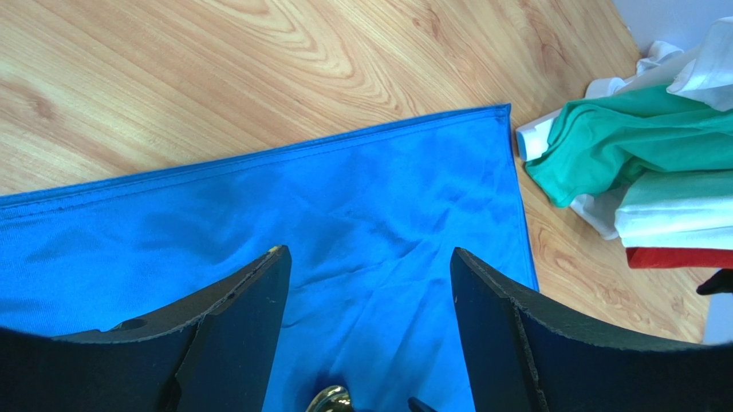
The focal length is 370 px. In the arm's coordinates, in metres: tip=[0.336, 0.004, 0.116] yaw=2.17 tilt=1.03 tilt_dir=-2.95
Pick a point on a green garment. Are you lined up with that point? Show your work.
Green garment: pixel (639, 122)
Spot straight below the gripper: (278, 243)
Error right in the image ≈ 0.282 m
Error up in the image ≈ 0.103 m
Image right, in the arm's axes = (cos(yaw), sin(yaw)) = (cos(2.17), sin(2.17)) = (-0.564, 0.826)
Image up, in the arm's axes = (-sin(yaw), cos(yaw)) = (-0.826, -0.564)
Move = error right · image right + error up · image up = 0.282 · (-0.564, 0.826) + 0.103 · (-0.826, -0.564) = (-0.244, 0.175) m
Goal = tip + move = (0.336, 0.004) + (-0.244, 0.175) = (0.092, 0.179) m
Length of the move = √((-0.244)² + 0.175²) = 0.300 m
Lined up (within 0.02 m)? 0.300 ≥ 0.02, so no
